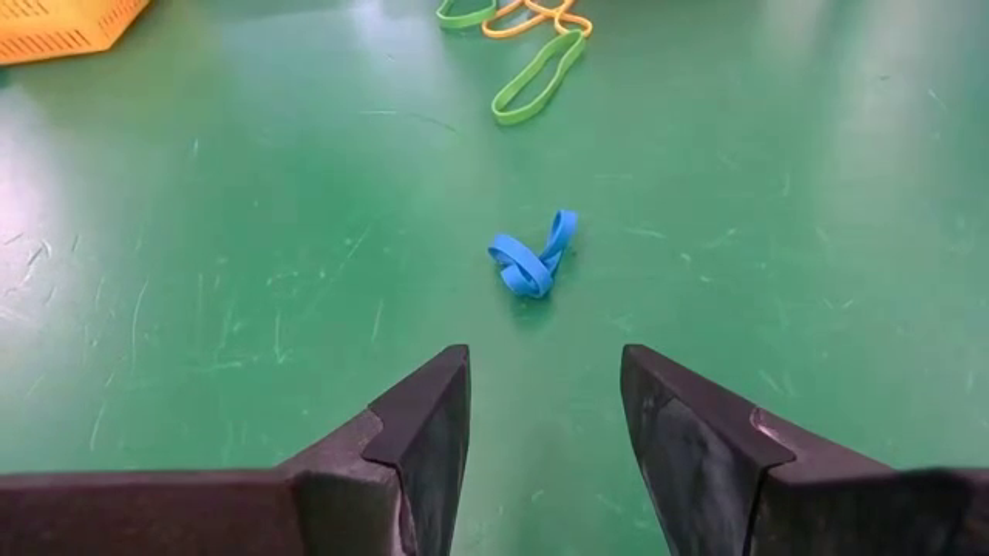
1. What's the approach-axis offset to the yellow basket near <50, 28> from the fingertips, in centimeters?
Estimated 28.0 centimeters.
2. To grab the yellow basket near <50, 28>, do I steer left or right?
That's left.
